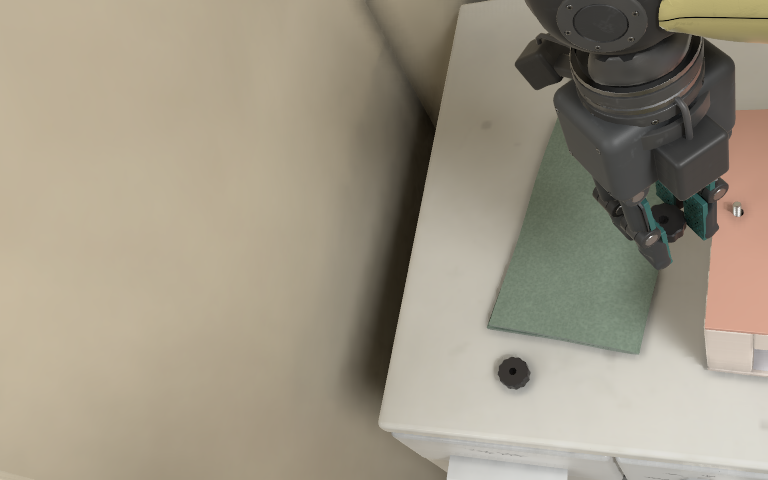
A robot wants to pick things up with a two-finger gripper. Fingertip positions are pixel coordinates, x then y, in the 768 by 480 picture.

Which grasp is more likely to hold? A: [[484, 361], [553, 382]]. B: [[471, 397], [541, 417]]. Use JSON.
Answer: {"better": "A", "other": "misses"}

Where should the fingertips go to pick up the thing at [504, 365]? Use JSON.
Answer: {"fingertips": [[494, 391], [537, 359]]}

